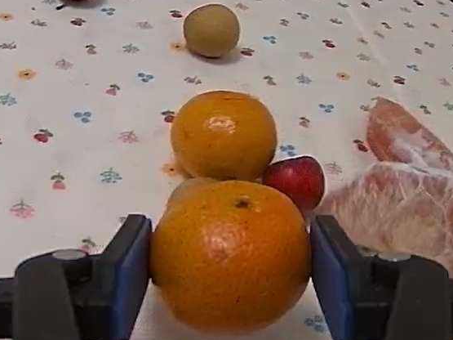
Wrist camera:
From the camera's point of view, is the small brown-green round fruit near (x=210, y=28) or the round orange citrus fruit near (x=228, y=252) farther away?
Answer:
the small brown-green round fruit
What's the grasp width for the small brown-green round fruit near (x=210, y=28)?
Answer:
2.7 centimetres
